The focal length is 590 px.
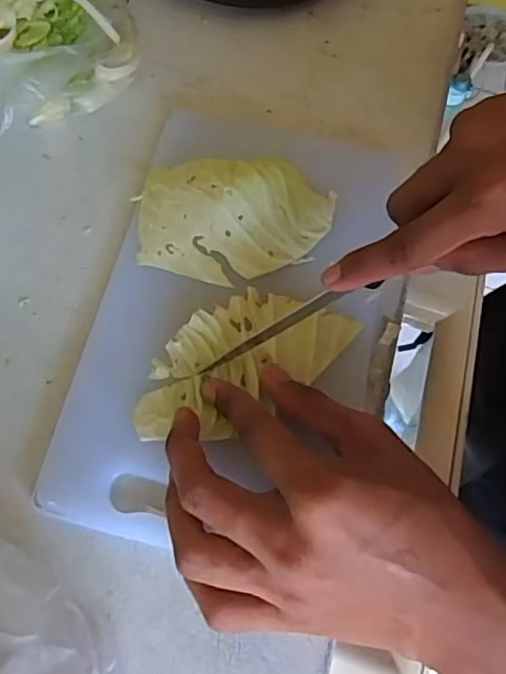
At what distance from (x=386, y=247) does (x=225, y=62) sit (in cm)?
20.1

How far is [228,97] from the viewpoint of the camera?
1.214 ft

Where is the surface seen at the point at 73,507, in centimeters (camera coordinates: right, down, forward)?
(-8.5, 7.7, 29.3)

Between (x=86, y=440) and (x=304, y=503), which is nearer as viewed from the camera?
(x=304, y=503)

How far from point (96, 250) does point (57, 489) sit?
12.9 centimetres

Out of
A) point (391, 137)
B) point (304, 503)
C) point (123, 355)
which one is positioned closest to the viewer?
point (304, 503)

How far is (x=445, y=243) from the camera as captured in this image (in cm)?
24.7

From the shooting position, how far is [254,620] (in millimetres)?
269

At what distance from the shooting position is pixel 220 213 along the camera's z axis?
1.042ft

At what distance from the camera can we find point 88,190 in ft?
1.14

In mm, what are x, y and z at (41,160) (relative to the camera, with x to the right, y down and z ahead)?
(-134, -112, 351)

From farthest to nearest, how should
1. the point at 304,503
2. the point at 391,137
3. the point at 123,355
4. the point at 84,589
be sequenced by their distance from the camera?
the point at 391,137 > the point at 123,355 > the point at 84,589 > the point at 304,503

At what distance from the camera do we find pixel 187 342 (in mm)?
307

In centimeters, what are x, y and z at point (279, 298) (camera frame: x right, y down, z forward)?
(1.4, -2.3, 32.5)

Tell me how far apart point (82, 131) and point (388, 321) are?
22.2 centimetres

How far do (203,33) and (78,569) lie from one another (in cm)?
33.4

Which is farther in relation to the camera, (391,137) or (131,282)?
(391,137)

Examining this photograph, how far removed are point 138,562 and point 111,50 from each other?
285mm

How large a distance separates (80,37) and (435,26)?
0.26 meters

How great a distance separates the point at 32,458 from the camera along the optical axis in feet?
1.00

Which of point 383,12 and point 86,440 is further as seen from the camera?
point 383,12

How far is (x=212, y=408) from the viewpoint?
303 mm

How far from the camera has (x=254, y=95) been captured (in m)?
0.37
